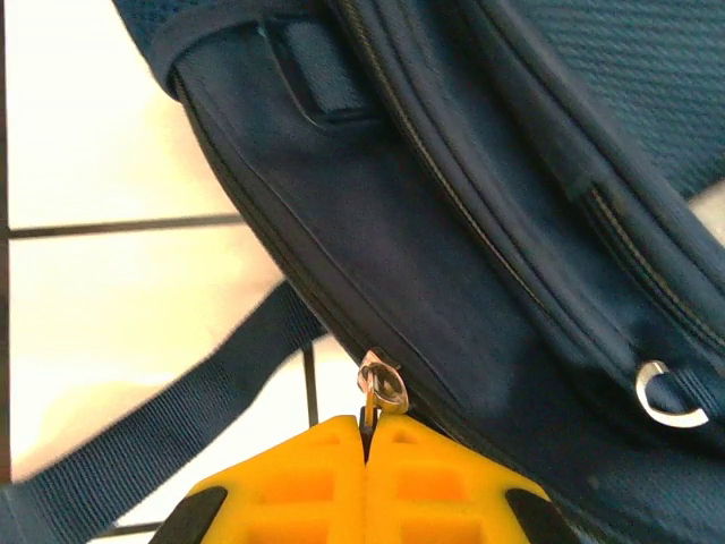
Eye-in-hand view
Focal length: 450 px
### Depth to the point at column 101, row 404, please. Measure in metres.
0.146 metres

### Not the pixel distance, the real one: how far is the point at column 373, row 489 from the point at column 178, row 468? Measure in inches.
4.0 inches

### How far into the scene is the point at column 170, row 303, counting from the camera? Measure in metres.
0.151 metres

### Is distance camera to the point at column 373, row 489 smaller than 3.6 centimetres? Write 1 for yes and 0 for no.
0

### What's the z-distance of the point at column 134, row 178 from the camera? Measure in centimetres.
15.5 centimetres

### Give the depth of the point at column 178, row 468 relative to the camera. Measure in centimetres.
14.1 centimetres

